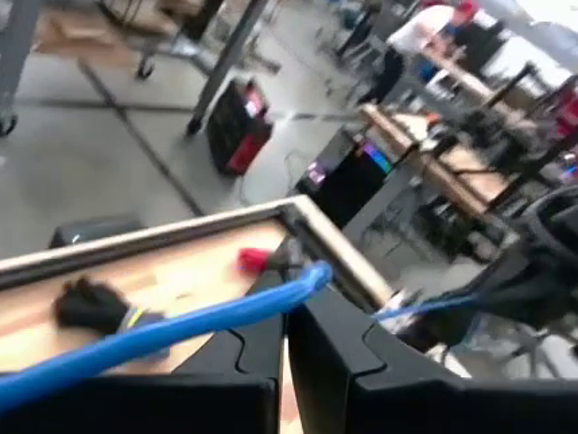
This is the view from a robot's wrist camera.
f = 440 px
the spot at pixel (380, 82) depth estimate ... 4.27 m
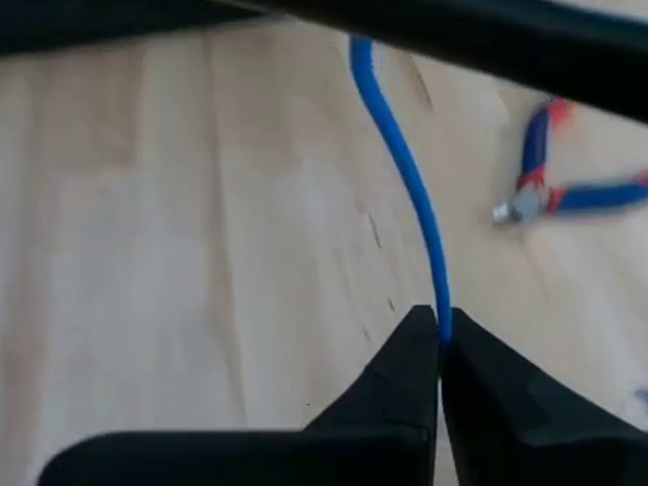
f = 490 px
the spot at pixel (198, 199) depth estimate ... 0.28 m
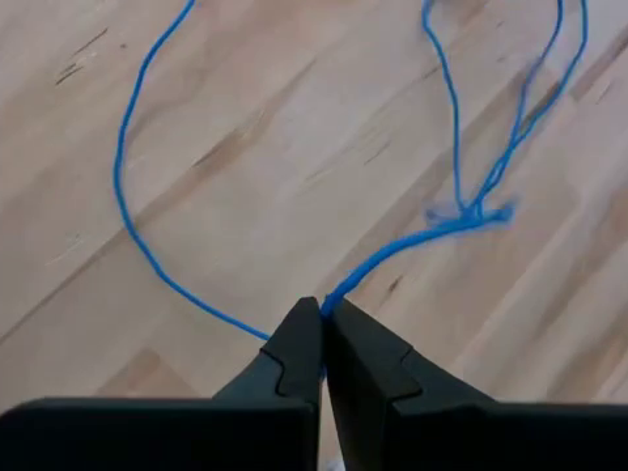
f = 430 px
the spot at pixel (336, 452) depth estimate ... 0.22 m
